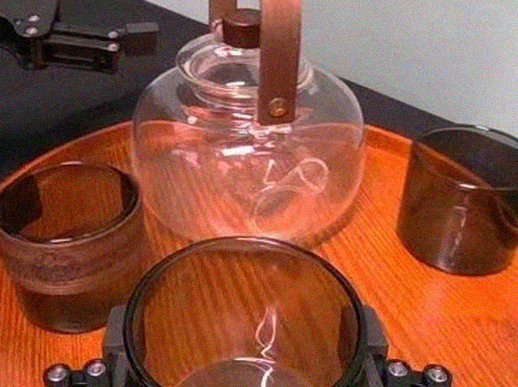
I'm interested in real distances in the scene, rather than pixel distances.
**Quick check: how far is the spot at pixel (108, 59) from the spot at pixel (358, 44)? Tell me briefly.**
I get 291 mm.

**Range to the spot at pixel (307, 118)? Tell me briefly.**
Approximately 299 mm.

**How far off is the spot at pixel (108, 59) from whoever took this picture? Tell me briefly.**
Approximately 302 mm.

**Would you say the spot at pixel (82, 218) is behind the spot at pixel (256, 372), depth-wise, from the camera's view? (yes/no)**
yes

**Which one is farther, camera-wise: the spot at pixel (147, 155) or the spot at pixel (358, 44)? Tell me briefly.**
The spot at pixel (358, 44).

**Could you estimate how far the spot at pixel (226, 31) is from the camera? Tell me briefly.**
Depth: 303 mm.

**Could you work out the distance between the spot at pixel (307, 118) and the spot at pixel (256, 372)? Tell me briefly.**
About 145 mm, straight-line.

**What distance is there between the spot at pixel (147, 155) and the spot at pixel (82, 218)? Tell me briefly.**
That's roughly 51 mm.

